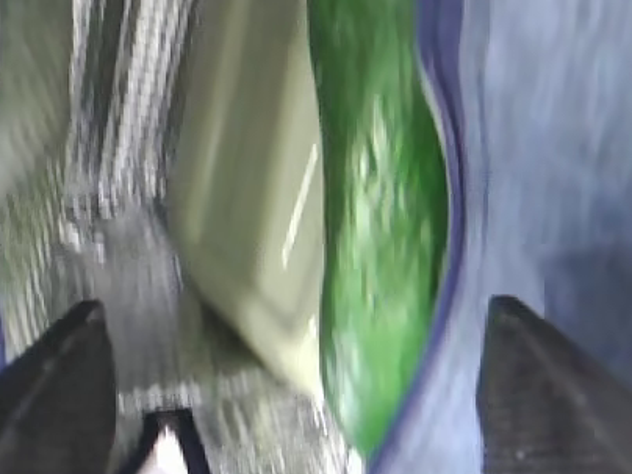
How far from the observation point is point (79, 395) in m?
0.102

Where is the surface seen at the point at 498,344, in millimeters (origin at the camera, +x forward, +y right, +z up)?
(108, 25, -15)

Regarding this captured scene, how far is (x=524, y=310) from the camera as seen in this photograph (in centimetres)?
11.2

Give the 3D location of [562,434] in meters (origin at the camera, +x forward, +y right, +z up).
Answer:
(0.089, 0.028, -0.022)

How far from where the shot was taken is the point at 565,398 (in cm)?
9.0

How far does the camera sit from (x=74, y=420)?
0.100 meters

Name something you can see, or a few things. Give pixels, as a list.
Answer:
- lunch box (255, 202)

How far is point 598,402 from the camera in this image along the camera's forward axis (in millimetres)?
89

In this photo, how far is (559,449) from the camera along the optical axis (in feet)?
0.294

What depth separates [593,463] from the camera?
8.1cm

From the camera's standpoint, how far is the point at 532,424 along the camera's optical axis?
3.81 inches
